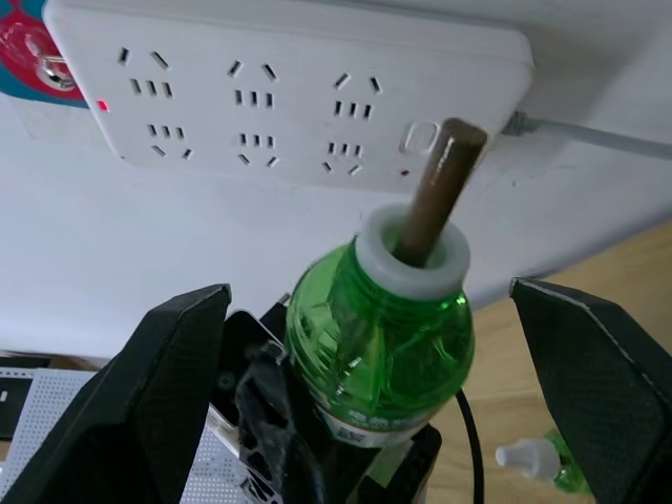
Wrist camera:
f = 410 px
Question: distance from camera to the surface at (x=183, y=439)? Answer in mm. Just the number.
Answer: 73

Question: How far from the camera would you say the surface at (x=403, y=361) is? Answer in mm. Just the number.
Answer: 82

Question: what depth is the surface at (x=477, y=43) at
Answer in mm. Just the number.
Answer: 150

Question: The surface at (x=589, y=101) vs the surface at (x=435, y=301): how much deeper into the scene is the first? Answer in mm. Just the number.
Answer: 120

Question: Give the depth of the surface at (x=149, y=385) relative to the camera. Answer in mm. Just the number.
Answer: 62

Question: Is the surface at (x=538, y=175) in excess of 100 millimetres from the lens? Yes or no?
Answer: Yes

